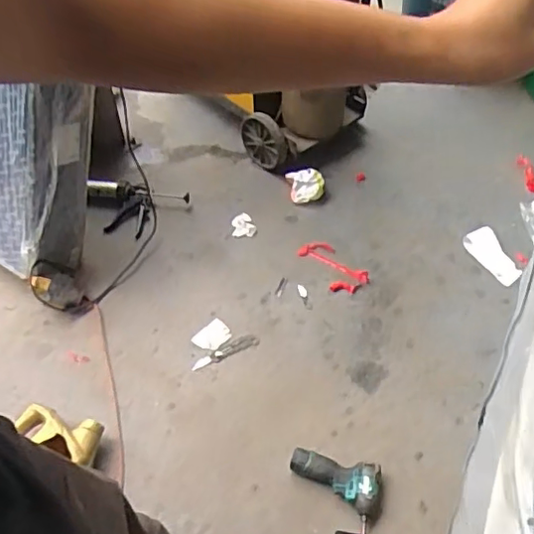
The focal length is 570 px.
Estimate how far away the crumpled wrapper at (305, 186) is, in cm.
192.7
